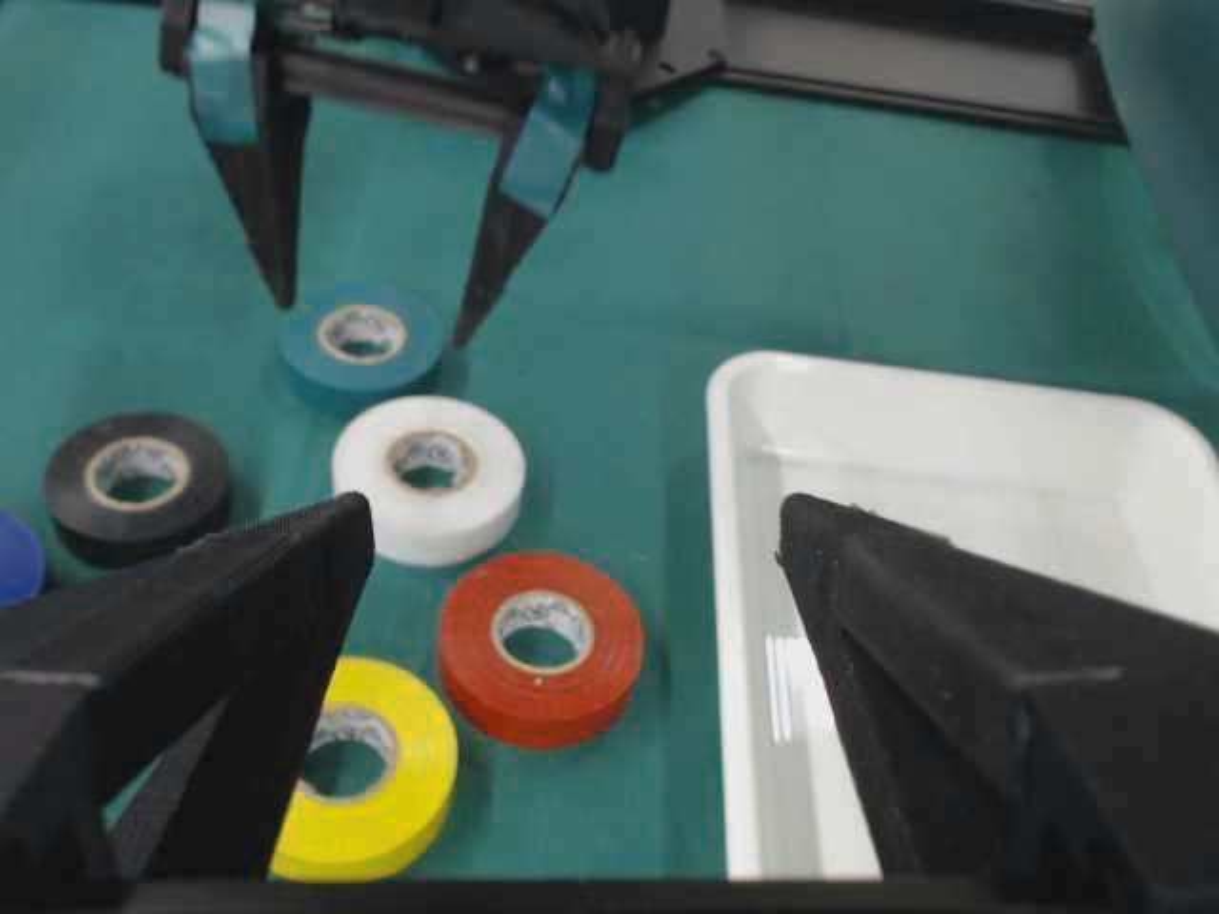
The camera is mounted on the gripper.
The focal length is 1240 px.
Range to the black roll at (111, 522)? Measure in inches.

Approximately 17.2 in.

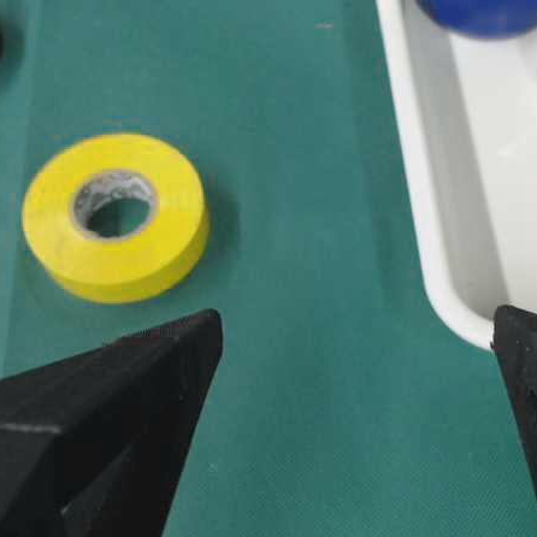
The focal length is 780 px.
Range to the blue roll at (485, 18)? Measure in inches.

Approximately 14.8 in.

